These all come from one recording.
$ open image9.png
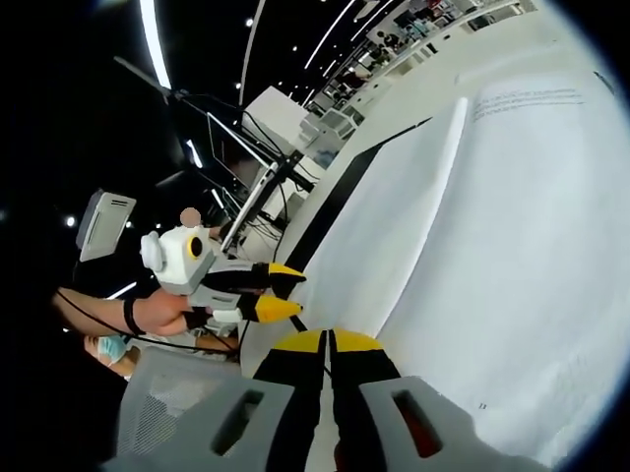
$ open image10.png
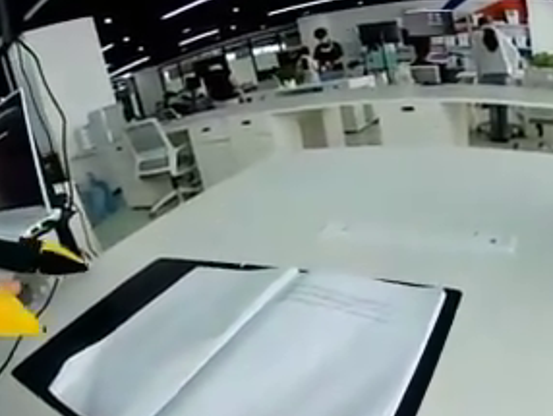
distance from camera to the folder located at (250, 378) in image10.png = 33.2 cm
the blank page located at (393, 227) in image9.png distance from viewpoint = 16.5 cm
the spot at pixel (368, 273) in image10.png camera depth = 48.5 cm
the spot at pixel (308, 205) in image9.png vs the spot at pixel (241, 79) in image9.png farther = The spot at pixel (241, 79) in image9.png
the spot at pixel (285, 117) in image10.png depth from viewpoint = 299.2 cm
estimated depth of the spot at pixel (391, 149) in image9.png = 27.9 cm
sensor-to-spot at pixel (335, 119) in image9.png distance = 285.0 cm
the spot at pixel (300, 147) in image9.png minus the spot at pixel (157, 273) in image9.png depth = 388.3 cm
